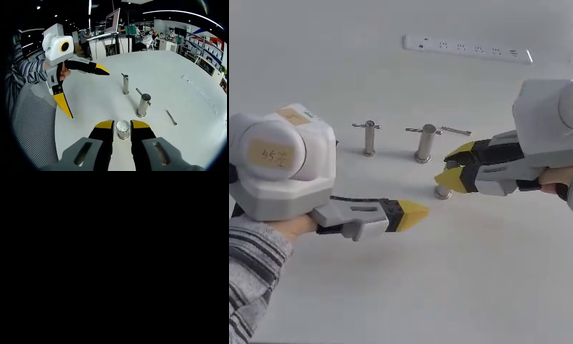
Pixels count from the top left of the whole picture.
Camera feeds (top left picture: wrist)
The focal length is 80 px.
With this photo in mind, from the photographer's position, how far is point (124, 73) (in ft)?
1.075

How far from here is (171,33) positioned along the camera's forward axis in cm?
234.6

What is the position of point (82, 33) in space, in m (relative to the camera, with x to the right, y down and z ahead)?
(-1.446, -2.163, 2.211)

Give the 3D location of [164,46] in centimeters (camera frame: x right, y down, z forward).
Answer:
(194.2, -169.6, 234.6)

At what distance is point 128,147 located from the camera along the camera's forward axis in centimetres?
11.9

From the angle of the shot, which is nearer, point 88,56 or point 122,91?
point 122,91

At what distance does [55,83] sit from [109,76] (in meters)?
0.227

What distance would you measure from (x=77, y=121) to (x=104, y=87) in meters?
0.149

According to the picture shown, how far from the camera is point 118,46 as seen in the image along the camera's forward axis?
751mm

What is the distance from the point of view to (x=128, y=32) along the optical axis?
1.383 metres

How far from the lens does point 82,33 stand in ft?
7.233

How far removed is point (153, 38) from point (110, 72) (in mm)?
2440

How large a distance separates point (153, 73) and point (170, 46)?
3.359 metres

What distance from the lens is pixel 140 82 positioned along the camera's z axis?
0.274 m

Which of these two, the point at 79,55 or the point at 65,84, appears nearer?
the point at 65,84

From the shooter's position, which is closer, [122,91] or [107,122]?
[107,122]

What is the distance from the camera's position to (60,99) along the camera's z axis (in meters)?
0.118
